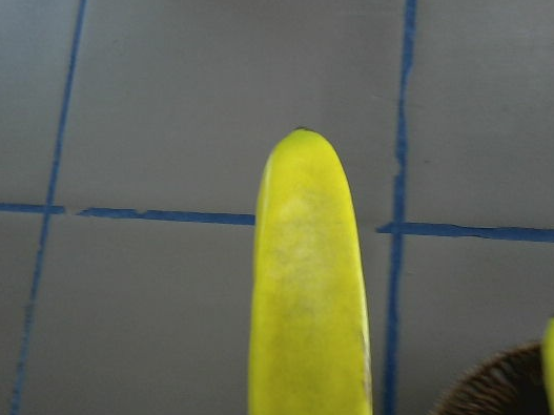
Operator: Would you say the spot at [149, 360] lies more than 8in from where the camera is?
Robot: Yes
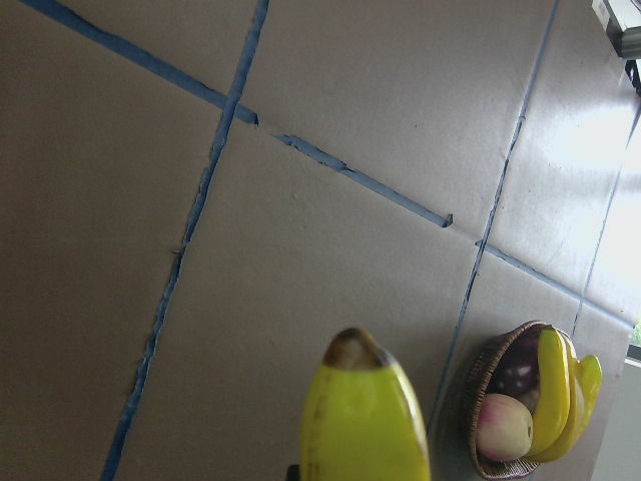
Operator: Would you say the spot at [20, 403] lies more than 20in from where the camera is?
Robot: No
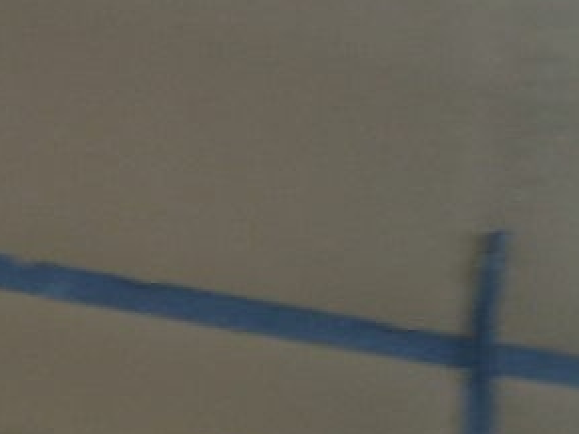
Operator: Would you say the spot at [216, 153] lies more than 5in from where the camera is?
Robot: Yes
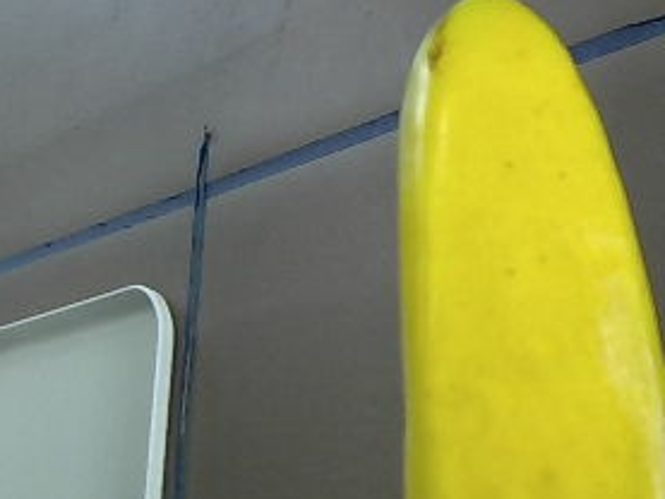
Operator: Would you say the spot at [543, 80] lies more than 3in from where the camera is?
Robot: Yes
